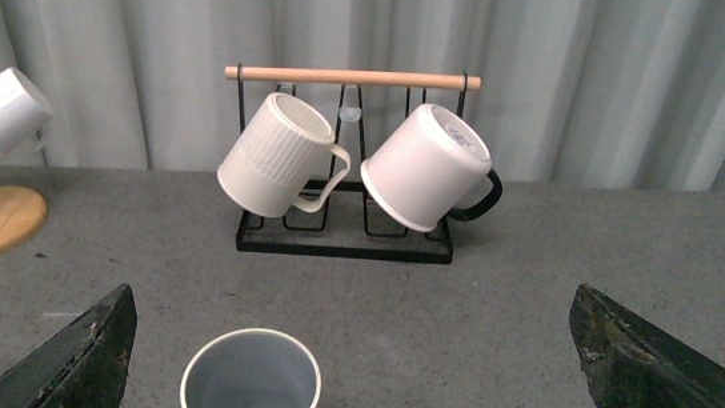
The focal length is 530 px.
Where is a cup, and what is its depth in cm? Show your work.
Pixel: (288, 139)
Edge pixels: (253, 213), (320, 115)
Apparent size = √((320 - 253)² + (213 - 115)²) = 119 px
Real size ≈ 11.4 cm
Distance from the camera = focal length × real size / apparent size = 530 × 11.4 / 119 = 50.8 cm
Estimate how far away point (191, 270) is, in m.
0.53
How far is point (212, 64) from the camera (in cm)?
62.3
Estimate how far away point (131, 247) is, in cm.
56.3
